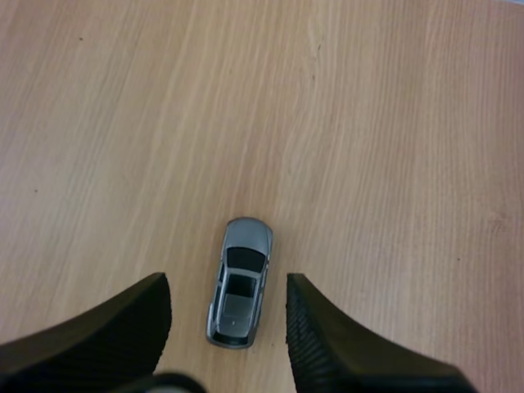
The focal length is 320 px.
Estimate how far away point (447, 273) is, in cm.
18.9
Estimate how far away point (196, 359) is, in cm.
16.8
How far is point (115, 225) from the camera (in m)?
0.178
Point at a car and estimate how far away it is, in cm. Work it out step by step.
Position in the image: (233, 313)
Edges: (226, 347), (254, 219)
Apparent span = √((254 - 226)² + (347 - 219)²) = 131 px
Real span ≈ 6.6 cm
Depth = focal length × real span / apparent span = 320 × 6.6 / 131 = 16.1 cm
